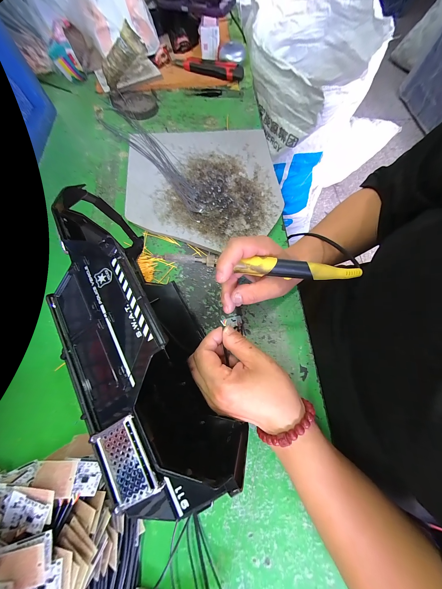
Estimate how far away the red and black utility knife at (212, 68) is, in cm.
45.6
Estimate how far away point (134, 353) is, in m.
0.167
